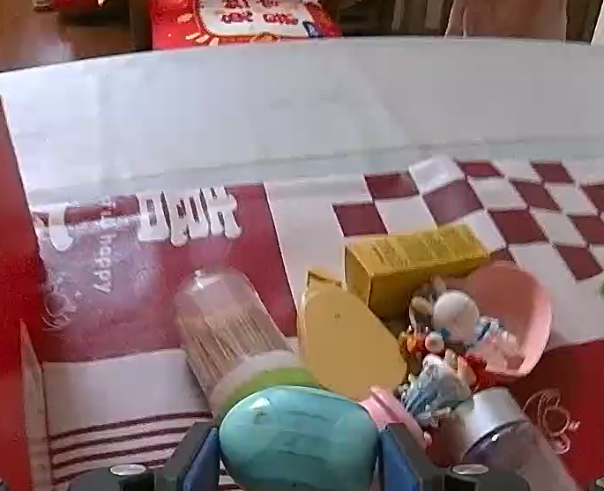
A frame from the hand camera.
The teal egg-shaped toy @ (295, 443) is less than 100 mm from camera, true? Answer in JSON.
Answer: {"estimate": false}
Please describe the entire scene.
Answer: A table is covered with a red and white cloth that has checks, stripes and printed lettering. A clear container of thin sticks, a yellow box, small figurines and several rounded plastic pieces are clustered on it. A gripper at the bottom edge is around a teal, egg-shaped object, and a red printed package is visible in the background.
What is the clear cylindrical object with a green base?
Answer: It is a transparent container filled with toothpicks.
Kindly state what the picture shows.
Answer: The picture shows a gripper at a teal, rounded object above a patterned tabletop on which assorted small household items and toys are gathered.
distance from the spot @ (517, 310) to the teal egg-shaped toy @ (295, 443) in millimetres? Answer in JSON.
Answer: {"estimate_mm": 218}
